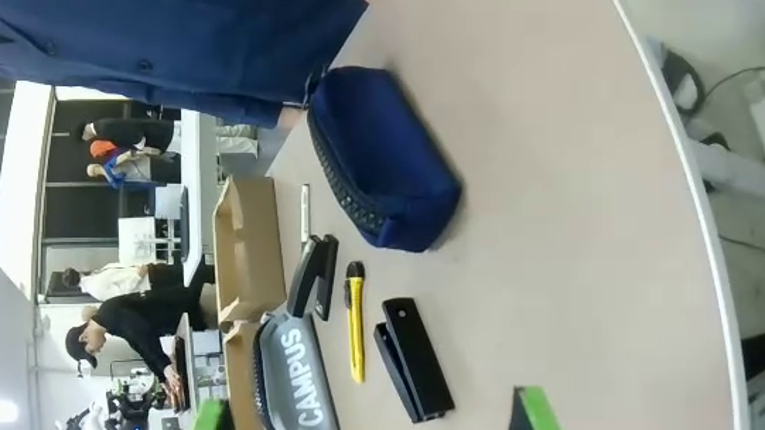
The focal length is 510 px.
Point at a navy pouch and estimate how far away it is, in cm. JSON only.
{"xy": [388, 163], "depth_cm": 44.0}
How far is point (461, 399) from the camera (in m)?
0.429
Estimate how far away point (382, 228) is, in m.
0.413
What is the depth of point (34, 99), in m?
4.864
